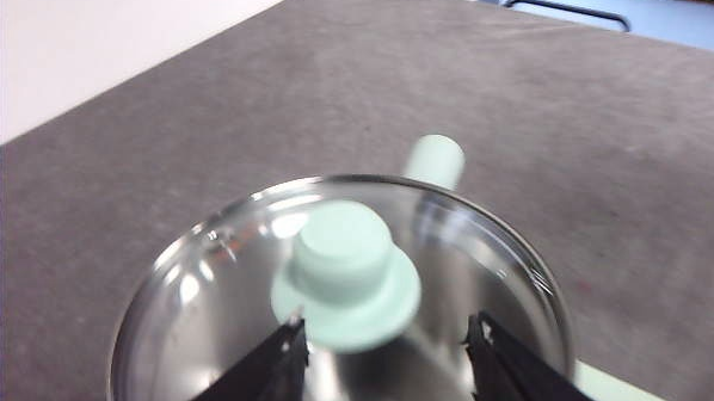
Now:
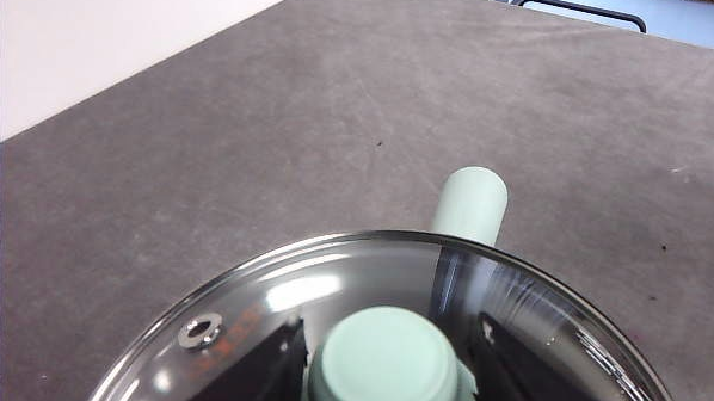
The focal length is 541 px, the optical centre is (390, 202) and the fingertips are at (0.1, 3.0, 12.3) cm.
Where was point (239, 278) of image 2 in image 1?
[245, 208]
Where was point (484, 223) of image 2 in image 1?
[442, 179]
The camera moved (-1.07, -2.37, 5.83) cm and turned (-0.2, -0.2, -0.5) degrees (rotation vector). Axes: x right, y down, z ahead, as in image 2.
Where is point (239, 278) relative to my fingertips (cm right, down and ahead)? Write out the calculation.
Match in image 1: (245, 208)
Lens distortion: small
Without the rotation = (245, 208) rotated by (0.2, 0.2, 0.5) degrees = (247, 205)
Disparity in y = 205 − 278 = -73 px
Pixels from centre = 205 − 202 = 3 px
Depth = (focal length × move down − pixels from centre × move ahead) ÷ disparity = (541 × (-2.37) − 3 × 5.83) ÷ (-73) = (-1282.17 − 17.49) ÷ (-73) = -1299.66 ÷ (-73) = 17.8 cm
Right of the camera = (x − centre x) × depth ÷ focal length = (239 − 390) × 17.8 ÷ 541 = -5.0 cm
Down from the camera = (y − centre y) × depth ÷ focal length = (278 − 202) × 17.8 ÷ 541 = 2.5 cm
Offset = (right, down, depth) − fingertips = (-5.0, 2.5, 17.8) − (0.1, 3.0, 12.3) = (-5.1, -0.5, 5.5) cm
Between the fingers? no
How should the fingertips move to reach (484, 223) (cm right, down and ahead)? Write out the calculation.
Match in image 1: (442, 179)
Lens distortion: small
Without the rotation = (442, 179) rotated by (0.2, 0.2, 0.5) degrees = (444, 178)
Disparity in y = 178 − 223 = -45 px
Pixels from centre = 178 − 202 = -24 px
Depth = (focal length × move down − pixels from centre × move ahead) ÷ disparity = (541 × (-2.37) − (-24) × 5.83) ÷ (-45) = (-1282.17 − (-139.92)) ÷ (-45) = -1142.25 ÷ (-45) = 25.4 cm
Right of the camera = (x − centre x) × depth ÷ focal length = (484 − 390) × 25.4 ÷ 541 = 4.4 cm
Down from the camera = (y − centre y) × depth ÷ focal length = (223 − 202) × 25.4 ÷ 541 = 1.0 cm
Offset = (right, down, depth) − fingertips = (4.4, 1.0, 25.4) − (0.1, 3.0, 12.3) = (4.3, -2.0, 13.1) cm
Between the fingers? no
